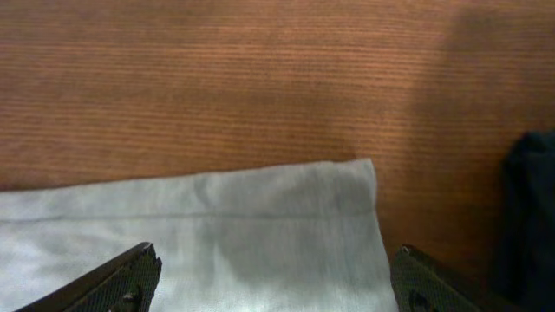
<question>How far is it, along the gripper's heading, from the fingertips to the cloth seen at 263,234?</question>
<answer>approx. 2.1 centimetres</answer>
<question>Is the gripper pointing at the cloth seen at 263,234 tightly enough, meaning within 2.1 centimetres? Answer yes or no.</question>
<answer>yes</answer>
